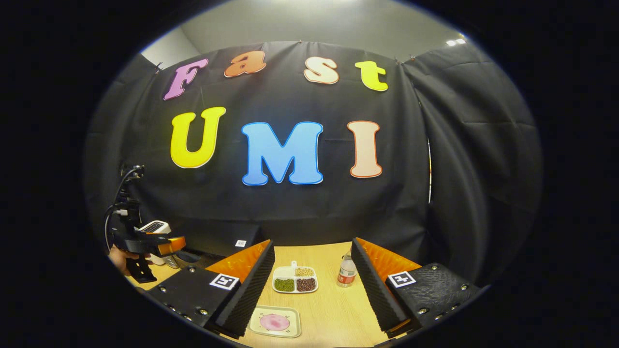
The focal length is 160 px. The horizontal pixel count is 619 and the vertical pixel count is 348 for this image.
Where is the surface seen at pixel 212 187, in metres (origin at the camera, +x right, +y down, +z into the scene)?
(-0.449, 0.054, 0.608)

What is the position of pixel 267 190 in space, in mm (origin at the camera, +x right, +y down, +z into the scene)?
(-185, 65, 651)

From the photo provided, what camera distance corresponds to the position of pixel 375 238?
29.21 inches

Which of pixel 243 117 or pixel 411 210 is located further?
pixel 411 210

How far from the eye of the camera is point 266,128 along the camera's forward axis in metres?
0.62

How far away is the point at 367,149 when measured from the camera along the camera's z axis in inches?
27.48

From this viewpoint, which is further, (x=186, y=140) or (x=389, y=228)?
(x=389, y=228)

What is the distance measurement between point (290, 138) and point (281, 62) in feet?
1.69

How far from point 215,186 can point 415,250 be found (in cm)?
123.1

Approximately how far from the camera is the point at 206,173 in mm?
596

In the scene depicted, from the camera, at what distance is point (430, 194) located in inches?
28.79

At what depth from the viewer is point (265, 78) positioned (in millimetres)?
596

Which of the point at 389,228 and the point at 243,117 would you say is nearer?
the point at 243,117

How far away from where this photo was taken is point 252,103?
1.970 feet

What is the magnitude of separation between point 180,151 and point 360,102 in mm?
948

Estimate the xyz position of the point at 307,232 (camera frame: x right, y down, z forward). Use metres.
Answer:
(-0.013, 0.298, 0.697)

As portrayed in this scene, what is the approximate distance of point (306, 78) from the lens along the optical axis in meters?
0.63

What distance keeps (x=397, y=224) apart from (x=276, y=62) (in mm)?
1211

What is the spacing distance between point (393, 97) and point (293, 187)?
813mm

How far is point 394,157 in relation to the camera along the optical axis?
0.73 m

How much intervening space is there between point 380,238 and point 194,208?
3.268ft
